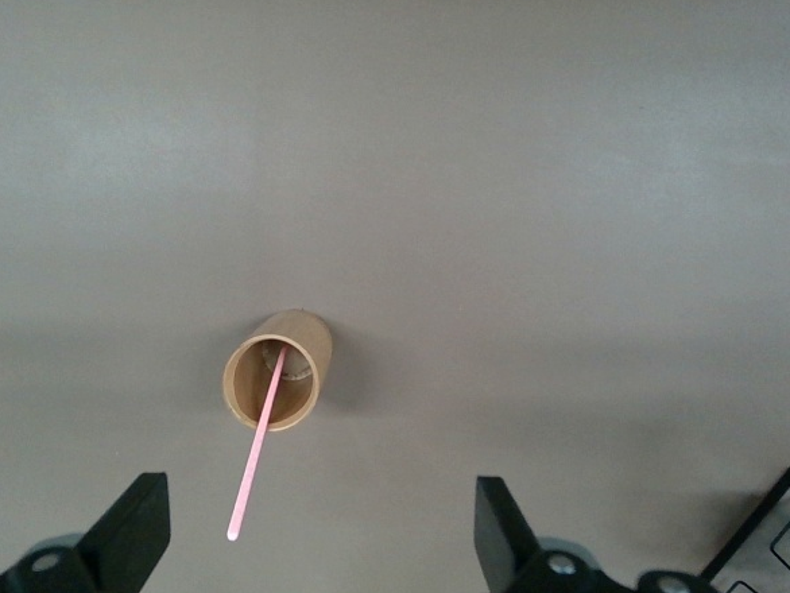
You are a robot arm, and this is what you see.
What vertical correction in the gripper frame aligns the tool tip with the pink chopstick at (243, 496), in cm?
Down by 10.2cm.
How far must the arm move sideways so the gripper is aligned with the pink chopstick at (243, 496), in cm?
Left by 7.0cm.
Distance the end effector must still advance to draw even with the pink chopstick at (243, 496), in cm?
19.0cm.
